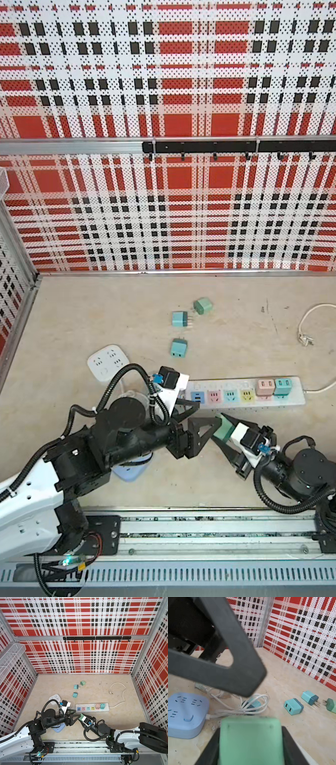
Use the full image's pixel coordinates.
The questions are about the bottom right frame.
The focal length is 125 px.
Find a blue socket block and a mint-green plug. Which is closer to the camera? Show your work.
Blue socket block: at (181, 714), depth ≈ 27.0 cm
Mint-green plug: at (251, 739), depth ≈ 7.5 cm
Compare the depths: 7.5 < 27.0
Answer: mint-green plug
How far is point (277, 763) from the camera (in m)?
0.072
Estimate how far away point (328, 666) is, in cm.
63.8
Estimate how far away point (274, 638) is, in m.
0.862
